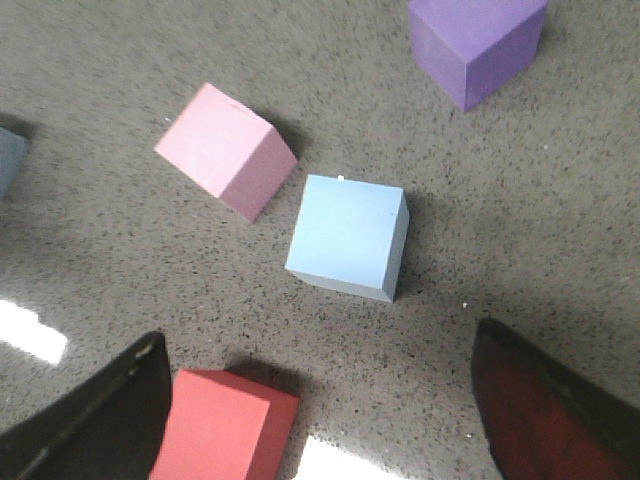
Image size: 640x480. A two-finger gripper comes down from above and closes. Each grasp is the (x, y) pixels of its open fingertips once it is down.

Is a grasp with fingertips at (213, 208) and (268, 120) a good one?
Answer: Yes

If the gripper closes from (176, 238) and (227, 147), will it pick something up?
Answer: No

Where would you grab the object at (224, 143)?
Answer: [[190, 196], [264, 112]]

